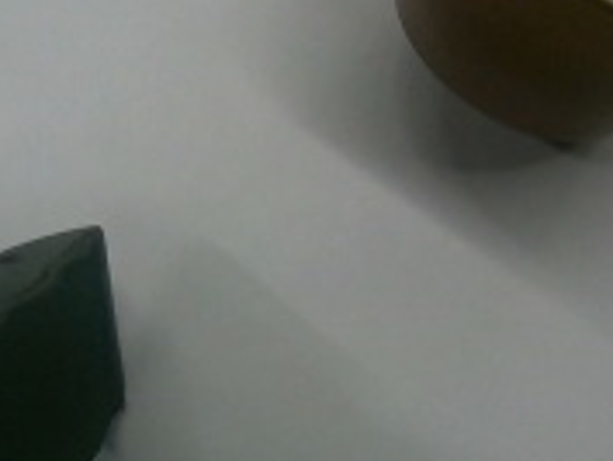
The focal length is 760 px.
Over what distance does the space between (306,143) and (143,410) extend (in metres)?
0.042

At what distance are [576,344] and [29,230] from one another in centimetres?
7.6

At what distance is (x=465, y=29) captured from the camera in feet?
0.276

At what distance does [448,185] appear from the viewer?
0.344ft

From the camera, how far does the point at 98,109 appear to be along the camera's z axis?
11.4cm

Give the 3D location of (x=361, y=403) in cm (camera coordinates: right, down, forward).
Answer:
(0.7, 2.2, 9.8)

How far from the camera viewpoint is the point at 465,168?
10.5 cm

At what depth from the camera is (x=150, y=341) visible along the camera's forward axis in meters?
0.103

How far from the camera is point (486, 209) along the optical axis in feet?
0.338

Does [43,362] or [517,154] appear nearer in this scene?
[43,362]

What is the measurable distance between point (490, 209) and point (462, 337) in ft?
0.060

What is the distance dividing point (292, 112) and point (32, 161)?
3.7 cm

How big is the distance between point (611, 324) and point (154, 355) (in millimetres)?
60

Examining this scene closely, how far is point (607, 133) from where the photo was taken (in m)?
0.100

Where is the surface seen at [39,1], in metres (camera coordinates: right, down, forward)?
(-0.040, -0.035, 0.121)

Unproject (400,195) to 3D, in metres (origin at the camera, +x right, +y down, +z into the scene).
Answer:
(0.013, -0.005, 0.105)

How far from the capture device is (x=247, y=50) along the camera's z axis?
11.5cm

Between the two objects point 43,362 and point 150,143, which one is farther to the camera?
point 150,143

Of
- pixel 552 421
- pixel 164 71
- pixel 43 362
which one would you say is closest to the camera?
pixel 43 362

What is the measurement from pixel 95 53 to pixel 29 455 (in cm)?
6.5

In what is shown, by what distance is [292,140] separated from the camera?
10.9 centimetres

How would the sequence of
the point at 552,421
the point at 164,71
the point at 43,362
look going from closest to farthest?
1. the point at 43,362
2. the point at 552,421
3. the point at 164,71

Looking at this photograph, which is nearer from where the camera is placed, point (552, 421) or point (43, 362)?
point (43, 362)
